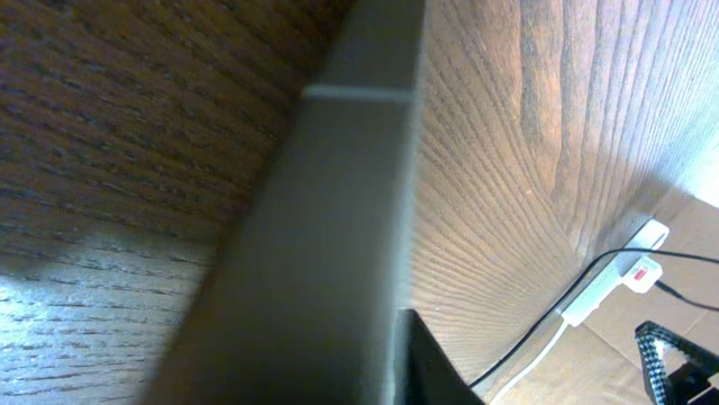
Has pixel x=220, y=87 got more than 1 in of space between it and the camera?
Yep
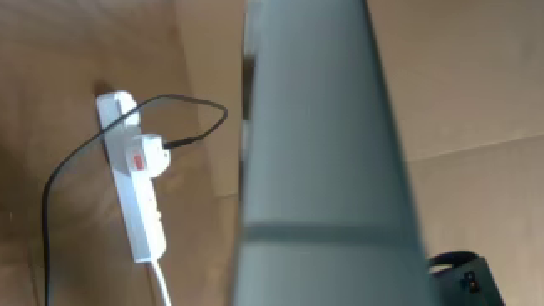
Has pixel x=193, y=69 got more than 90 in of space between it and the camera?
Nope
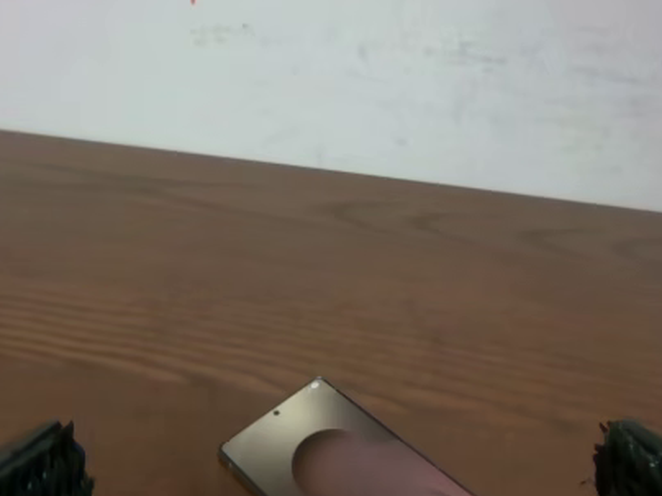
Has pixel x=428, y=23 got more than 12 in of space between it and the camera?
Yep
